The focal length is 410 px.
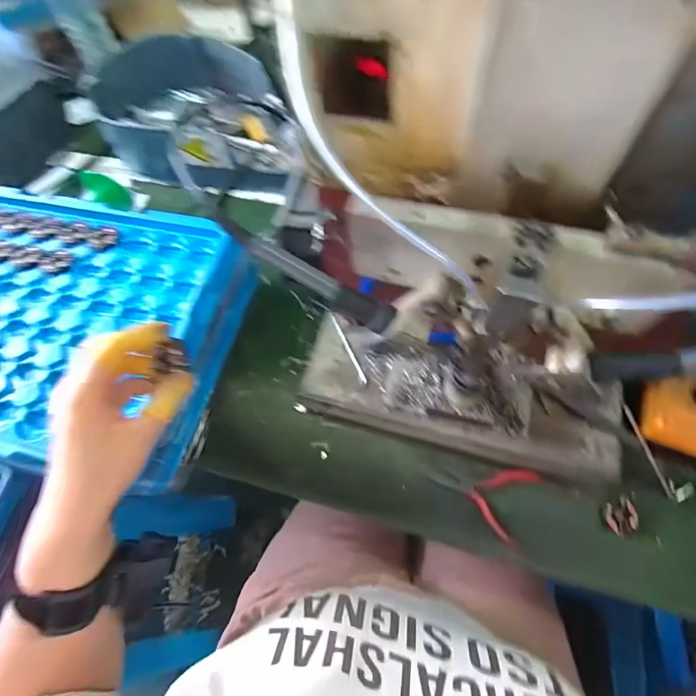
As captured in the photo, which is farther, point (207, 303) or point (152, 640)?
point (152, 640)

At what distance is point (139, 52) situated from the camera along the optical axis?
29.30 inches

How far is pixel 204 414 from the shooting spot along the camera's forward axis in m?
0.434

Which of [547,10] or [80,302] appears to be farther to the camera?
[80,302]

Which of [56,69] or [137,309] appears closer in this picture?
[137,309]

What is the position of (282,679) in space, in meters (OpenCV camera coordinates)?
(-0.041, 0.205, 0.251)

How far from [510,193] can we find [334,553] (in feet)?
1.468

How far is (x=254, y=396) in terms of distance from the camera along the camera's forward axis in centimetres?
46.4

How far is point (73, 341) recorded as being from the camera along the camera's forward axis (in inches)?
15.94

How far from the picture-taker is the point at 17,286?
1.429ft

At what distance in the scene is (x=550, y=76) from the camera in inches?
6.47

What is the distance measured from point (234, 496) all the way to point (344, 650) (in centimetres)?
93.6

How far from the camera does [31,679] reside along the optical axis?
303mm

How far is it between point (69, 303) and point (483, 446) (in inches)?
17.28

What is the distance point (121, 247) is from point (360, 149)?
0.306 metres

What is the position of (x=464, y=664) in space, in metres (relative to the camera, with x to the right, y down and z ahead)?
(0.082, 0.223, 0.286)

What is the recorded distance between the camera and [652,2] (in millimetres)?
138

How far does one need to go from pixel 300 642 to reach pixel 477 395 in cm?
22.8

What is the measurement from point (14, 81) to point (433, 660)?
3.317 feet

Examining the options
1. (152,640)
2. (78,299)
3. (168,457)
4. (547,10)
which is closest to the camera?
(547,10)

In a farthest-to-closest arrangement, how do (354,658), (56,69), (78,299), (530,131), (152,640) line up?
1. (152,640)
2. (56,69)
3. (78,299)
4. (354,658)
5. (530,131)

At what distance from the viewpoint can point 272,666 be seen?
0.858 feet

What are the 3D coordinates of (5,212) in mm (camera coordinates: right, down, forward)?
(-396, -156, 469)
